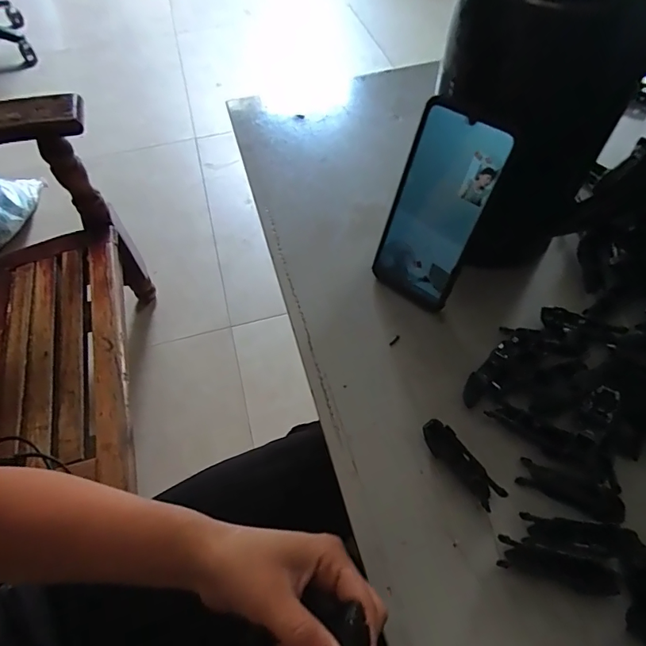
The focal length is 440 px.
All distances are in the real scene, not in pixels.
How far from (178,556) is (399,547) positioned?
0.15 metres

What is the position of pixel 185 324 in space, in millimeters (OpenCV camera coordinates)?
(-345, 5, 1112)

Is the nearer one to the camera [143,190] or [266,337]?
[266,337]

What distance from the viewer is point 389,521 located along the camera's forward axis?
32.5 cm

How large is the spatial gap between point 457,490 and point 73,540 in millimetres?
265

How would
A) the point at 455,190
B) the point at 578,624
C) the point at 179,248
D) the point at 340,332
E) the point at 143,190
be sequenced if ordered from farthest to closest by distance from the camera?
the point at 143,190, the point at 179,248, the point at 340,332, the point at 455,190, the point at 578,624

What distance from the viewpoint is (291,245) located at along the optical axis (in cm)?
48.1

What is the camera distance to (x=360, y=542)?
319 millimetres

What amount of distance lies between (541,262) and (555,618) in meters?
0.31

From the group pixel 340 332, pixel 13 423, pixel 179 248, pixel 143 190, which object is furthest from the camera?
pixel 143 190

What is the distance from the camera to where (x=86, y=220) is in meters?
0.89

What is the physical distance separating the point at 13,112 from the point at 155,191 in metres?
0.74

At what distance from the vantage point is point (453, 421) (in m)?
0.36

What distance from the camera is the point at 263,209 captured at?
0.50 meters

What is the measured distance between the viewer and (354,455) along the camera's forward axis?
0.35 meters

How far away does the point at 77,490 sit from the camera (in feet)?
1.02

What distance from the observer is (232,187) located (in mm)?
1339

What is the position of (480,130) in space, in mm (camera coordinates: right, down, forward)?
(114, -140, 322)

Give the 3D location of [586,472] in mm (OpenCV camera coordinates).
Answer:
(192, 109, 324)

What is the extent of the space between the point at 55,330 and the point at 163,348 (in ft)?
1.02

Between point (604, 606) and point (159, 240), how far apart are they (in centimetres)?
127.6

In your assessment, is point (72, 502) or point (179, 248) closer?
point (72, 502)

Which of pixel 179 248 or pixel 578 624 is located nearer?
pixel 578 624
